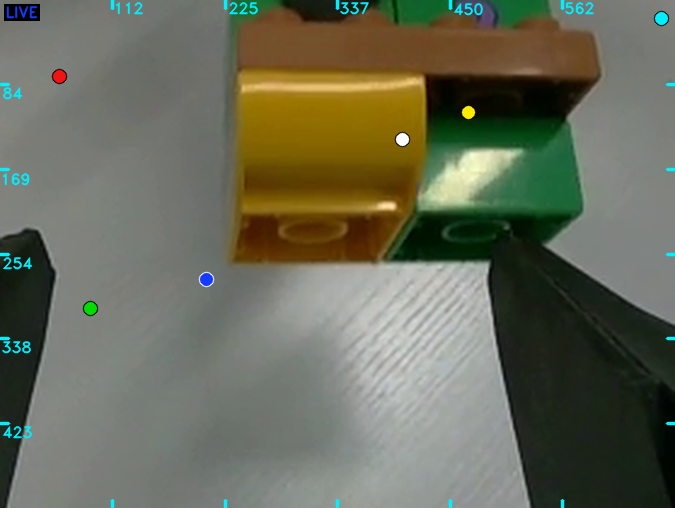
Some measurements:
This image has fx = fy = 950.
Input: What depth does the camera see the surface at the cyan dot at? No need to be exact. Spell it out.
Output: Forty centimetres.
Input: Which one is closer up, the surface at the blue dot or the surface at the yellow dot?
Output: The surface at the yellow dot.
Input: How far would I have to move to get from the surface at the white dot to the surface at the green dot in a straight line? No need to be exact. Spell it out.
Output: Twenty-one centimetres.
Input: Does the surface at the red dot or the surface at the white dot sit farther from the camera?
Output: The surface at the red dot.
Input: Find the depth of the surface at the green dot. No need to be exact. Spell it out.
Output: Thirty-four centimetres.
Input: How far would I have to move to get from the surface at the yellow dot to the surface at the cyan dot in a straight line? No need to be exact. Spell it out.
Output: Twenty-eight centimetres.
